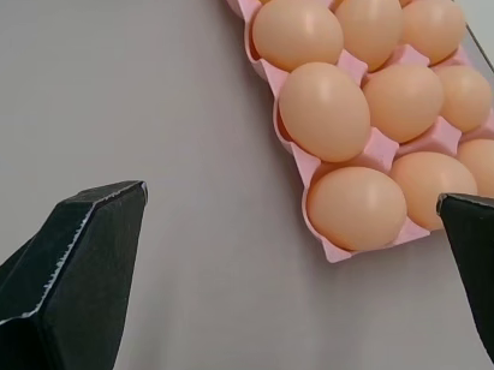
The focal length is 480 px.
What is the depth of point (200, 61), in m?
0.263
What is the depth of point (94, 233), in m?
0.071
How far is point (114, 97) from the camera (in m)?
0.234
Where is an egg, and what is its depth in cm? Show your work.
Position in the image: (355, 206)
Edges: (307, 209), (405, 209)
Apparent size = 405 − 307 = 98 px
Real size ≈ 4.4 cm
Distance = focal length × real size / apparent size = 480 × 4.4 / 98 = 21.6 cm
